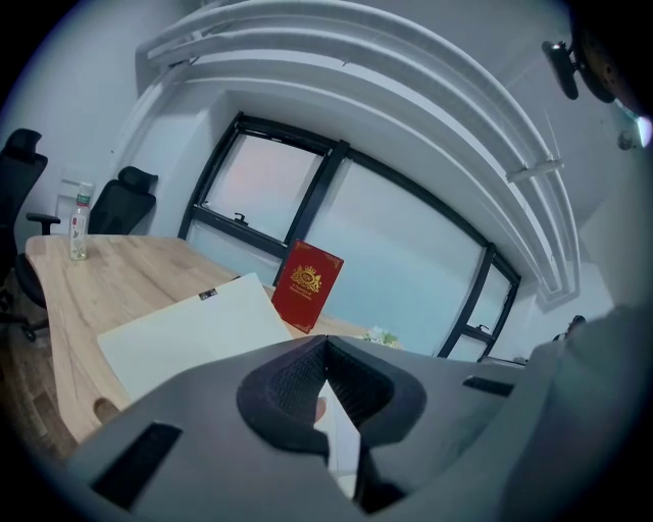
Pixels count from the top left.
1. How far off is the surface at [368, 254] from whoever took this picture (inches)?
43.4 inches.
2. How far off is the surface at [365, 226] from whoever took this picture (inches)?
42.7 inches.
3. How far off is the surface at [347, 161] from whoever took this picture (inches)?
40.8 inches.
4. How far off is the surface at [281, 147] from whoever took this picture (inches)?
38.6 inches.
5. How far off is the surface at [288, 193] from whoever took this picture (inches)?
40.4 inches.
